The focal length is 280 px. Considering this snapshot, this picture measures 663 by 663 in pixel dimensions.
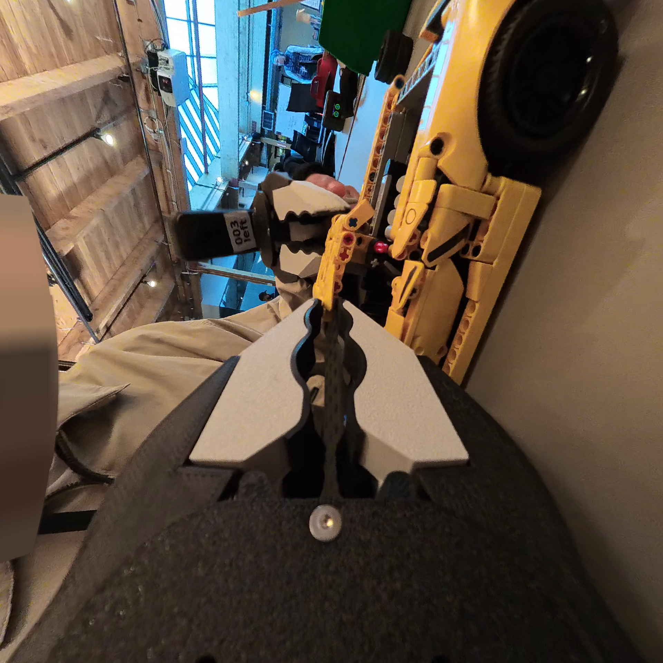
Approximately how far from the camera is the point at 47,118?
288.5 centimetres

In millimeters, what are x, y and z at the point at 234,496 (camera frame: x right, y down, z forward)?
(-21, 36, 60)

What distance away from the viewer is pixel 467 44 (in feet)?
0.302

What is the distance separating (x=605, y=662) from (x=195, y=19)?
298.90 inches

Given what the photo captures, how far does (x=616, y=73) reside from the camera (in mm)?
93

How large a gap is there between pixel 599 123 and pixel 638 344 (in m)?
0.078

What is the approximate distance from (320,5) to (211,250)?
172.56 inches

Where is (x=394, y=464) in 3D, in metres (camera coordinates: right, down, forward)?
(0.015, 0.031, 0.065)

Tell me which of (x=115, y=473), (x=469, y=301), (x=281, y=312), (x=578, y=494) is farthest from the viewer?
(x=281, y=312)

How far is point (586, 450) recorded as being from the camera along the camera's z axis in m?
0.084

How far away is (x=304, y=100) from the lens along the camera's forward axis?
2.748m

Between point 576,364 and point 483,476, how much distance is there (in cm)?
5.9

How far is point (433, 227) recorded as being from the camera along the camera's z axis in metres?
0.109

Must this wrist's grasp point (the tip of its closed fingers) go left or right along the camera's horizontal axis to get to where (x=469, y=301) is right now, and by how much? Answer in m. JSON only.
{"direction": "right", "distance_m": 0.062}

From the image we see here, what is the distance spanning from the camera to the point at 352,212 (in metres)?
0.136

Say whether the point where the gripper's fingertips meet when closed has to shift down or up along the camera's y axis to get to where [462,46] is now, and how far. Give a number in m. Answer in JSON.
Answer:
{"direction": "up", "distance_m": 0.080}

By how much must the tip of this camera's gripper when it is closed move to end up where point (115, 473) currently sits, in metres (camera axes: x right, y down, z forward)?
(-0.232, 0.169, 0.148)

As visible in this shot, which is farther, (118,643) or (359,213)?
(359,213)

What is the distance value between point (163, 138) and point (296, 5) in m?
3.075

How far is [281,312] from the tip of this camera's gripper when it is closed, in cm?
33.0

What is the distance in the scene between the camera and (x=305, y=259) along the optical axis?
0.706 ft

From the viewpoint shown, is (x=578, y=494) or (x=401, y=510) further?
(x=578, y=494)

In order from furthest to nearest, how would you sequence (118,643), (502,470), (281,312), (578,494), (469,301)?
(281,312) > (469,301) > (578,494) > (502,470) > (118,643)

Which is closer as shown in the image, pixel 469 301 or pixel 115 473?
pixel 469 301

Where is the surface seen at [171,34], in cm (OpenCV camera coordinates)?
(-258.5, -478.3, 448.2)

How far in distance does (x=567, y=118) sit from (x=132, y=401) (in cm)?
45.3

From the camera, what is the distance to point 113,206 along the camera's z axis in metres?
3.770
